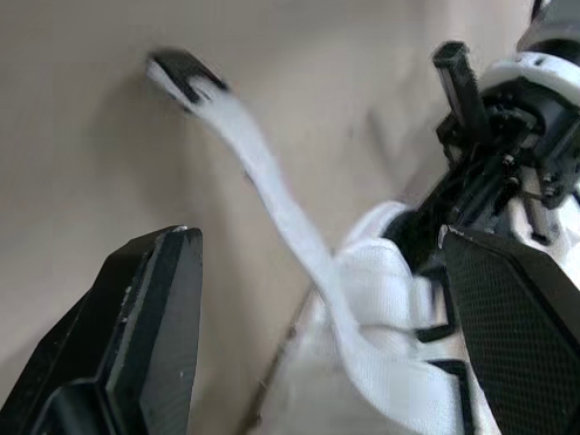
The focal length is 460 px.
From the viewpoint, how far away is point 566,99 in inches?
7.88

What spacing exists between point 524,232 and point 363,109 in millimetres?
110

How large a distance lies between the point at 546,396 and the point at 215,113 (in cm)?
9.2

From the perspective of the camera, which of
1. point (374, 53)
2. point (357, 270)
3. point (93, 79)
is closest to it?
point (93, 79)

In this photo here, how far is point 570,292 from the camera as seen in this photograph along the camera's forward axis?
7.2 centimetres

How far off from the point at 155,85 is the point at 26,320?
6.8 cm

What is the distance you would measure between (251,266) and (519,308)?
10.8cm

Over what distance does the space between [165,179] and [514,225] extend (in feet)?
0.593

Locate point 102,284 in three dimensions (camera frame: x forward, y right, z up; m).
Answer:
(0.069, -0.029, -0.010)

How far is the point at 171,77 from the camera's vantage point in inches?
4.49

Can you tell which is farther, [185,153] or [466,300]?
[185,153]

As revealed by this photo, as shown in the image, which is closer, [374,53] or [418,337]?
[418,337]

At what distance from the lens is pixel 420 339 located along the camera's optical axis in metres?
0.163

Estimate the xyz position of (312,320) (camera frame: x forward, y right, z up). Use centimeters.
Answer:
(18.3, 0.9, -4.0)

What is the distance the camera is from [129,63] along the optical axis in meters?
0.117

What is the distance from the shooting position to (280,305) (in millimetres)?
189

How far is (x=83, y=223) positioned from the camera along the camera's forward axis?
0.113 meters

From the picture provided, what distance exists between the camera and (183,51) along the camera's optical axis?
0.130 m

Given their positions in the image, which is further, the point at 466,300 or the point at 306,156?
the point at 306,156

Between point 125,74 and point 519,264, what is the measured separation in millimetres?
101

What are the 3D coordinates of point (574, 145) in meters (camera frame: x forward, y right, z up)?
(0.200, 0.124, 0.031)

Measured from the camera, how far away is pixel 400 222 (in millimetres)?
214

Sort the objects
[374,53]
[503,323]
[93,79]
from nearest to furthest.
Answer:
[503,323]
[93,79]
[374,53]
